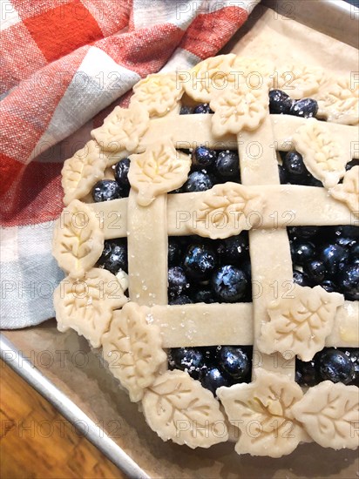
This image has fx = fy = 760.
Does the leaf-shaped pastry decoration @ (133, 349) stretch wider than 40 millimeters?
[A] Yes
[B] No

B

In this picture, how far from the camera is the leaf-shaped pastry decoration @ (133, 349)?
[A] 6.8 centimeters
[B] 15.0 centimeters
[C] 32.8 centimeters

C

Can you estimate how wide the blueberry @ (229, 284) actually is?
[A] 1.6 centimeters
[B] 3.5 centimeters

A

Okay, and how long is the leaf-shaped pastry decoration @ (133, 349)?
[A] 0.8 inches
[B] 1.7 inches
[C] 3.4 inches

B

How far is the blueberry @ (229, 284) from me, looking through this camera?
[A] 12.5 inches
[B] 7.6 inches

A

